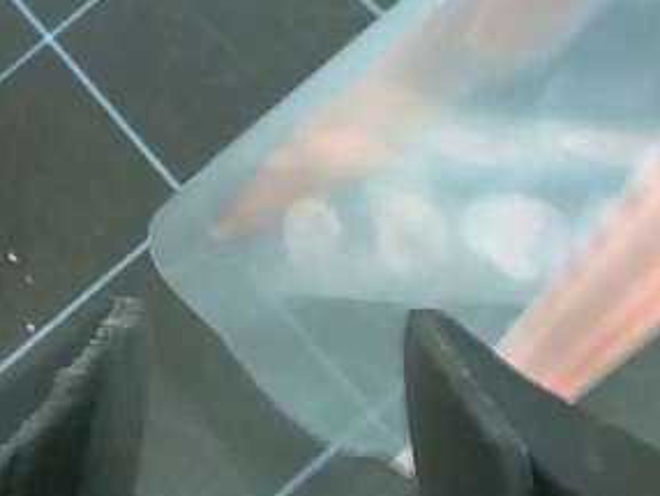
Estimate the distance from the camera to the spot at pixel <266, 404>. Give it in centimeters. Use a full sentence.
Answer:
The spot at pixel <266, 404> is at a depth of 33 cm.
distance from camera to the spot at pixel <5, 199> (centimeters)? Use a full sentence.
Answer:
The spot at pixel <5, 199> is at a depth of 37 cm.
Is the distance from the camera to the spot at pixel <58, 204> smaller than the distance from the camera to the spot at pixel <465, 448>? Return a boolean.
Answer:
false
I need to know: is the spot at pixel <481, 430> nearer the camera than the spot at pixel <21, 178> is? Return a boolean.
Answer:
true
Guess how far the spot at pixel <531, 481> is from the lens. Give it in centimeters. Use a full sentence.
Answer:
Along the camera's viewing axis, the spot at pixel <531, 481> is 9 cm out.
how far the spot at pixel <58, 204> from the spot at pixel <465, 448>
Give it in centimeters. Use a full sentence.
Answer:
The distance of the spot at pixel <58, 204> from the spot at pixel <465, 448> is about 29 cm.
